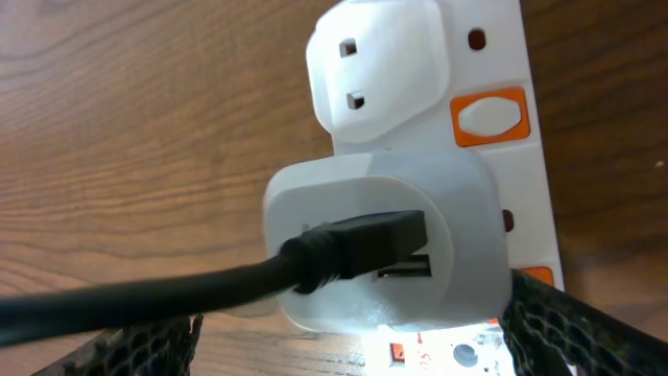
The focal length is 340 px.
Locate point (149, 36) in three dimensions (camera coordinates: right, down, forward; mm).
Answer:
(-113, -94, 210)

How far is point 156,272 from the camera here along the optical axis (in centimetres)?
22.2

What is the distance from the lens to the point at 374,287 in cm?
8.7

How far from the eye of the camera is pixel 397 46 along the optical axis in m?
0.110

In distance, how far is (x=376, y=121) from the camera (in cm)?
11.5

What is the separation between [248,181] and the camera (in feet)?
0.593

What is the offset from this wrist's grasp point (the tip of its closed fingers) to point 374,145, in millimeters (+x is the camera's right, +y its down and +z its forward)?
(15, -49, 21)

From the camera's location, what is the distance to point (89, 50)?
0.791 feet

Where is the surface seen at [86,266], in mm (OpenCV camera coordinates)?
(-189, 62, 259)

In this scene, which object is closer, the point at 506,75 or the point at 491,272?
the point at 491,272

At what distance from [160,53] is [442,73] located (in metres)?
0.179

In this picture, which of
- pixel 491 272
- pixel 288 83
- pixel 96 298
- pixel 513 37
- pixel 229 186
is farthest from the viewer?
pixel 229 186

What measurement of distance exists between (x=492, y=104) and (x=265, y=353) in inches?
6.45

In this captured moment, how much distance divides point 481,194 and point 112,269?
260mm

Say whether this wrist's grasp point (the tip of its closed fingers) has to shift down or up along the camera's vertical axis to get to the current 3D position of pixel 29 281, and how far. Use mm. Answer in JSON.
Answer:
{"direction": "down", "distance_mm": 51}

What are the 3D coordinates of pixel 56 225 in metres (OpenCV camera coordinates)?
(-0.226, 0.032, 0.276)

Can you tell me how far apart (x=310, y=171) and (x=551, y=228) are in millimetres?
75

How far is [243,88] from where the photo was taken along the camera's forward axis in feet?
0.586

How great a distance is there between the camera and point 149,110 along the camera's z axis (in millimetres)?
215

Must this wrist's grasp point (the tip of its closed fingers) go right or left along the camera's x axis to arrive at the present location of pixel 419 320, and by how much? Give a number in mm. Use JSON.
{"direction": "right", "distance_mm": 22}

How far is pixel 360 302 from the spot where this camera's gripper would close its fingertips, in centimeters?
1.1

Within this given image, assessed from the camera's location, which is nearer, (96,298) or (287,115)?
(96,298)

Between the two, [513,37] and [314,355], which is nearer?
[513,37]

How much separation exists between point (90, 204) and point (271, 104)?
180 mm

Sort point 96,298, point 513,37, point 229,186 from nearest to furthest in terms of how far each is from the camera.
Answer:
point 96,298, point 513,37, point 229,186

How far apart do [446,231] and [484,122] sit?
4.4 cm

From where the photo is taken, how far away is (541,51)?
116 millimetres
